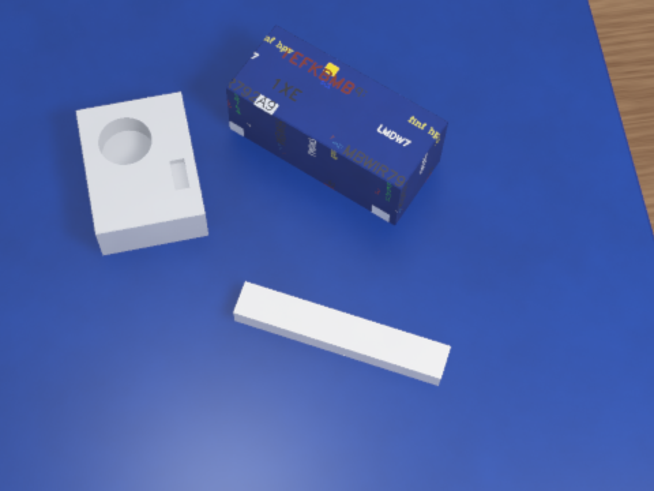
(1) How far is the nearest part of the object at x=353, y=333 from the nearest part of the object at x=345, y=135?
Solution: 67 mm
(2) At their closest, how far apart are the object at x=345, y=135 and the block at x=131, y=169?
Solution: 26 mm
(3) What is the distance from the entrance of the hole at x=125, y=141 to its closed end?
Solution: 16 mm
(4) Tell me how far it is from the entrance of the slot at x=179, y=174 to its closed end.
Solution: 5 mm
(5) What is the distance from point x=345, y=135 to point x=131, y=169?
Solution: 126 mm
